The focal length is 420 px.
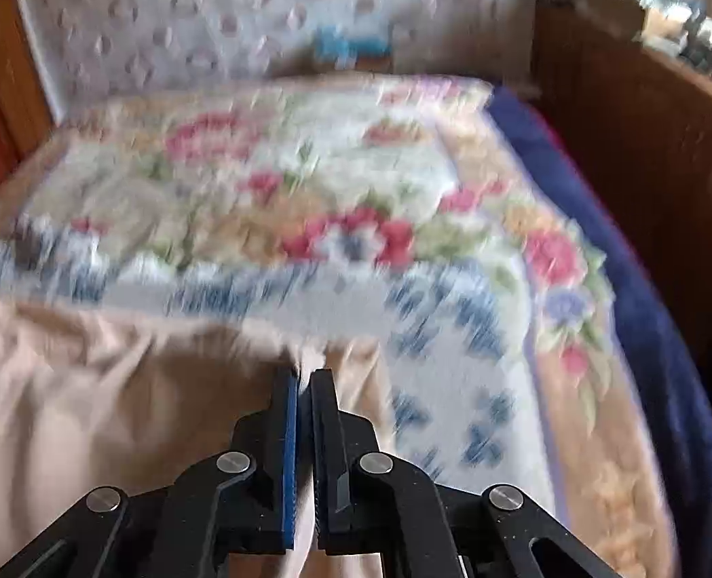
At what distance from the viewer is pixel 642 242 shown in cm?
116.4

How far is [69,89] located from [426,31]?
1719 millimetres

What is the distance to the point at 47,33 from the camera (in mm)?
1312

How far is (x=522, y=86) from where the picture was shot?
1720mm

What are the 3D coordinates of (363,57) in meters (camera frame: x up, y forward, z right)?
(0.931, 1.525, 0.053)

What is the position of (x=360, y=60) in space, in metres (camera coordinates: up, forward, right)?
(0.912, 1.521, 0.041)

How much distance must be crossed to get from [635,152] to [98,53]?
2.241 meters

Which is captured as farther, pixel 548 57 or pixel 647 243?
pixel 548 57

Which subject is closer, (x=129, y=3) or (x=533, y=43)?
(x=129, y=3)

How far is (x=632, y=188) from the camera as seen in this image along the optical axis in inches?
46.71

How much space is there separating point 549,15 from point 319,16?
1026 millimetres

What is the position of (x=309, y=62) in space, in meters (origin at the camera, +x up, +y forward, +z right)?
(0.979, 1.630, -0.177)

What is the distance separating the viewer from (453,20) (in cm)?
151.0

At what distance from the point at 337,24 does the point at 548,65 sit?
95.0cm

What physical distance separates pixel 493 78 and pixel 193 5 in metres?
1.361

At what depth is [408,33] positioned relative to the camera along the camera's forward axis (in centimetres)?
155.2

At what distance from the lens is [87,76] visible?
1.526 meters

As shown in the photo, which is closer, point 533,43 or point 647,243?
point 647,243

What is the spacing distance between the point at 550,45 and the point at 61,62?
2280mm

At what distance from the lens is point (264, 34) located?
152.0 centimetres

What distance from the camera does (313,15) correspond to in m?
1.479
